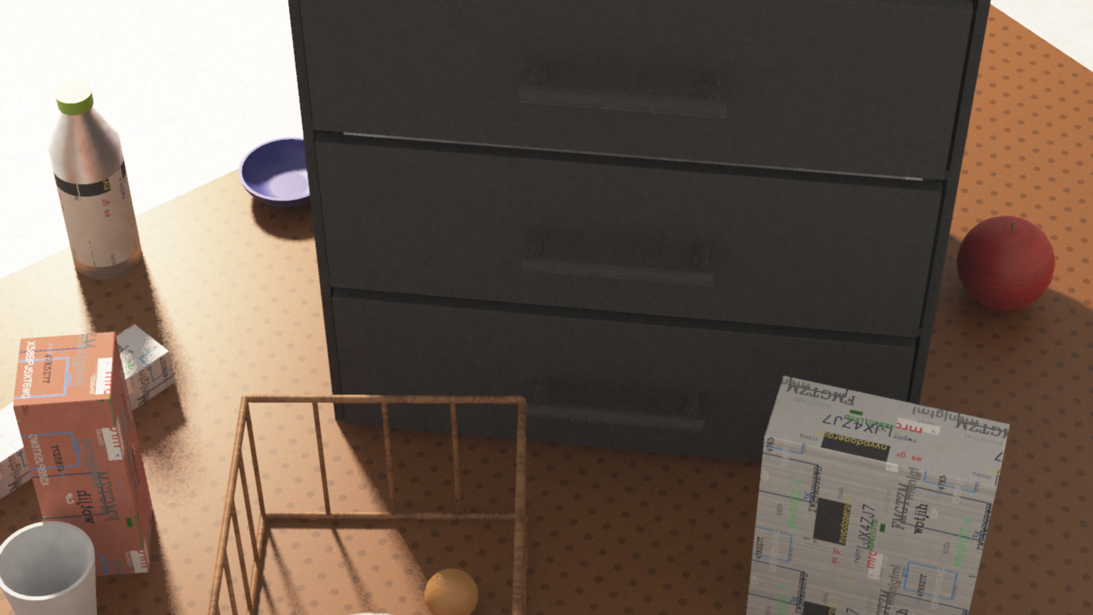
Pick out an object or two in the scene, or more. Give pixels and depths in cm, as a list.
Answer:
- ball (451, 593): 154.8 cm

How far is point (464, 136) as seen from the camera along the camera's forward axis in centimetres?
147.1

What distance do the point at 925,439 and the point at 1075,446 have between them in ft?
1.049

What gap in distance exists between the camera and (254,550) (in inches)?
62.94

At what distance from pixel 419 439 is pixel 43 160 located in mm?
1745

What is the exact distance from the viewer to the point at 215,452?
5.562ft

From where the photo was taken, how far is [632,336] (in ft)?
5.217

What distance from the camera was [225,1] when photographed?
356.5cm

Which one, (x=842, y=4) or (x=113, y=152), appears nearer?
(x=842, y=4)

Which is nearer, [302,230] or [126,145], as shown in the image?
[302,230]

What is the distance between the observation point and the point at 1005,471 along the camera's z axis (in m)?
1.677

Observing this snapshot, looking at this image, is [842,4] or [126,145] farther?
[126,145]

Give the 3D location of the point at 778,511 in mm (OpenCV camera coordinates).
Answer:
(163, 143, 1477)

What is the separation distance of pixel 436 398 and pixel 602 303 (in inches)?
5.64

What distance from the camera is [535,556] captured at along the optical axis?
1619 mm

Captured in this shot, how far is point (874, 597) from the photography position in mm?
1511

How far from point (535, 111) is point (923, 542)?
400 mm

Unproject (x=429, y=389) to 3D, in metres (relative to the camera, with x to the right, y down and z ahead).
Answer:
(-0.093, 0.064, 1.661)
